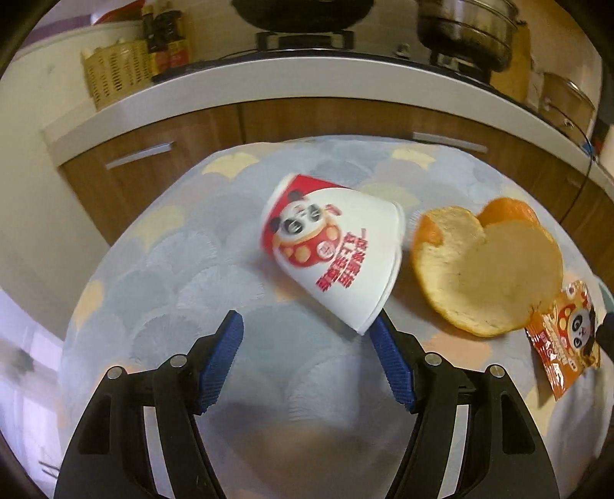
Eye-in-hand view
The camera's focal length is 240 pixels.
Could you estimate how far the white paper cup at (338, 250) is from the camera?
105 mm
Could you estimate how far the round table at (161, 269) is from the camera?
145 mm
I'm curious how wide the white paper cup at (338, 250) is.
73 mm
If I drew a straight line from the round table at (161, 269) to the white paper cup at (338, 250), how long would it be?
124 mm
